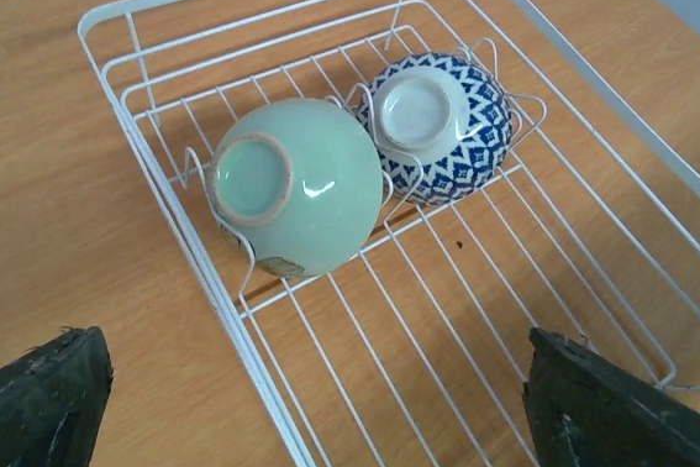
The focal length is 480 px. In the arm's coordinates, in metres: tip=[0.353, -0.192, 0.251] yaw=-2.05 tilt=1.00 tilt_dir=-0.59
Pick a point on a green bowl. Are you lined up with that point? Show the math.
Green bowl: at (303, 192)
Spot straight below the gripper: (250, 435)
Offset right in the image ~ 0.014 m
Offset up in the image ~ 0.114 m
Image right, in the arm's axes = (cos(yaw), sin(yaw)) = (cos(-2.05), sin(-2.05)) = (-0.461, -0.887)
Image up, in the arm's axes = (-sin(yaw), cos(yaw)) = (0.887, -0.461)
Move = offset right * image right + offset up * image up = 0.014 * (-0.461, -0.887) + 0.114 * (0.887, -0.461) = (0.095, -0.065) m
Target = tip + move = (0.353, -0.192) + (0.095, -0.065) = (0.448, -0.257) m
Length of the move = sqrt(0.095**2 + (-0.065)**2) = 0.115 m
Lined up (within 0.02 m)? 0.115 >= 0.02, so no
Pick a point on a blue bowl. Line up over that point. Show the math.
Blue bowl: at (438, 130)
Spot straight below the gripper: (250, 435)
Offset right in the image ~ 0.103 m
Offset up in the image ~ 0.175 m
Image right, in the arm's axes = (cos(yaw), sin(yaw)) = (cos(-2.05), sin(-2.05)) = (-0.461, -0.887)
Image up, in the arm's axes = (-sin(yaw), cos(yaw)) = (0.887, -0.461)
Move = offset right * image right + offset up * image up = 0.103 * (-0.461, -0.887) + 0.175 * (0.887, -0.461) = (0.108, -0.172) m
Target = tip + move = (0.353, -0.192) + (0.108, -0.172) = (0.461, -0.364) m
Length of the move = sqrt(0.108**2 + (-0.172)**2) = 0.203 m
Already lined up (within 0.02 m)? 0.203 >= 0.02, so no
